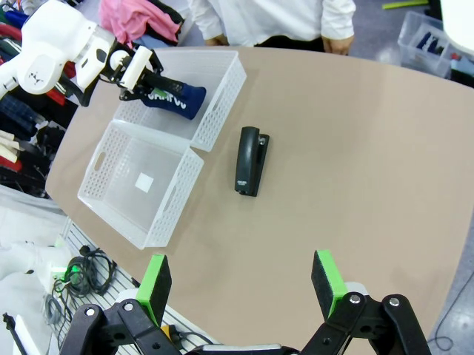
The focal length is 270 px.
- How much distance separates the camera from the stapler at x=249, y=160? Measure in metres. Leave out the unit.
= 0.447
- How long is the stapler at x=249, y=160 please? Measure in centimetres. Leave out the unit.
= 11.6
